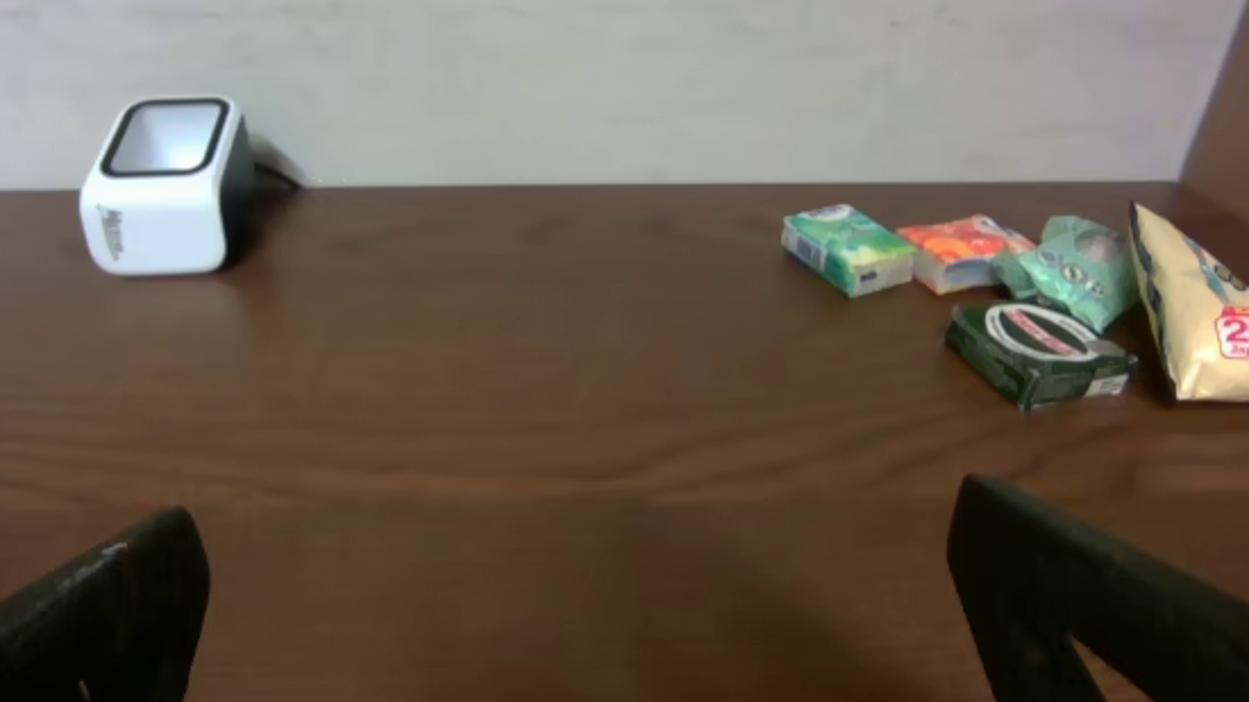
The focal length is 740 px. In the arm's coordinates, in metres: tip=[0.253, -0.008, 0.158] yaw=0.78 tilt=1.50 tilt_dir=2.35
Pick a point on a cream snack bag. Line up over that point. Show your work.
Cream snack bag: at (1211, 312)
Where the gripper would land: below the picture
Error right in the picture ≈ 0.330 m
Error up in the picture ≈ 0.256 m
Picture right, in the arm's axes = (cos(yaw), sin(yaw)) = (cos(0.78), sin(0.78)) = (0.711, 0.703)
Picture up, in the arm's axes = (-sin(yaw), cos(yaw)) = (-0.703, 0.711)
Move = error right × picture right + error up × picture up = 0.330 × (0.711, 0.703) + 0.256 × (-0.703, 0.711) = (0.055, 0.414) m
Target = tip + move = (0.253, -0.008) + (0.055, 0.414) = (0.308, 0.406) m
Length of the move = √(0.055² + 0.414²) = 0.418 m
Already lined up (within 0.02 m)? 0.418 ≥ 0.02, so no
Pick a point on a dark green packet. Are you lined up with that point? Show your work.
Dark green packet: at (1038, 353)
Where the gripper would land: below the picture
Error right in the picture ≈ 0.247 m
Error up in the picture ≈ 0.252 m
Picture right, in the arm's axes = (cos(yaw), sin(yaw)) = (cos(0.78), sin(0.78)) = (0.711, 0.703)
Picture up, in the arm's axes = (-sin(yaw), cos(yaw)) = (-0.703, 0.711)
Move = error right × picture right + error up × picture up = 0.247 × (0.711, 0.703) + 0.252 × (-0.703, 0.711) = (-0.002, 0.353) m
Target = tip + move = (0.253, -0.008) + (-0.002, 0.353) = (0.251, 0.345) m
Length of the move = √((-0.002)² + 0.353²) = 0.353 m
Lined up (within 0.02 m)? 0.353 ≥ 0.02, so no
